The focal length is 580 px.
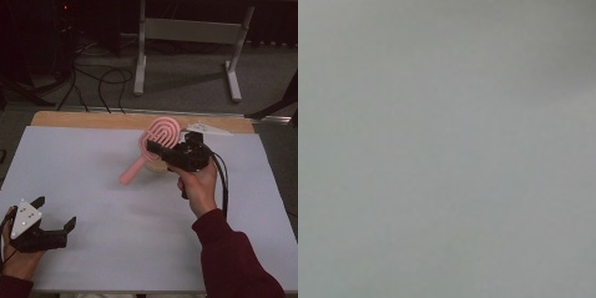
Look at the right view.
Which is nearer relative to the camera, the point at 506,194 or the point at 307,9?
the point at 506,194

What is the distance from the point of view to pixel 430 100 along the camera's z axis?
25.6 cm

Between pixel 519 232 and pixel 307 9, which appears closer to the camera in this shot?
pixel 519 232

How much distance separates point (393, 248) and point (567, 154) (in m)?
0.078

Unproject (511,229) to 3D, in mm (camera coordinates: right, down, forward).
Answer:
(22, 28, 201)

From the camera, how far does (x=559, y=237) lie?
197 mm

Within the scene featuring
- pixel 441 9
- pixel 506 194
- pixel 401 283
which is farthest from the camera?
pixel 441 9

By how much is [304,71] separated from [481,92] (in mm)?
85

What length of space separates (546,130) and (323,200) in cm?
9.2

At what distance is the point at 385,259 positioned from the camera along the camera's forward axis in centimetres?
19.4

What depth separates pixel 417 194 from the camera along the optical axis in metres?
0.215

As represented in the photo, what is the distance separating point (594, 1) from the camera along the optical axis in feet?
1.038

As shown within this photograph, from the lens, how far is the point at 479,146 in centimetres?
23.3

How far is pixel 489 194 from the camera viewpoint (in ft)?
0.699

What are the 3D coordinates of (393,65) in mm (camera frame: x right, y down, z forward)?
(-25, -40, 277)

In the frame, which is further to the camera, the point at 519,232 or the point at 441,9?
the point at 441,9

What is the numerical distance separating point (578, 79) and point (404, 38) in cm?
9.1

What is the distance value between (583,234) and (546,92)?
8.1 centimetres

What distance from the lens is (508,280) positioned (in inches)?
7.30

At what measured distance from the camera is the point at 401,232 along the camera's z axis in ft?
0.664

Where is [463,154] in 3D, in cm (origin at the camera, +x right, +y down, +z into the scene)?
(0.7, 0.2, 23.0)

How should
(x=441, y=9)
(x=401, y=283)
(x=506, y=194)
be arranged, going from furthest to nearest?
(x=441, y=9) > (x=506, y=194) > (x=401, y=283)

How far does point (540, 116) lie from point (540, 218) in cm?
5.6
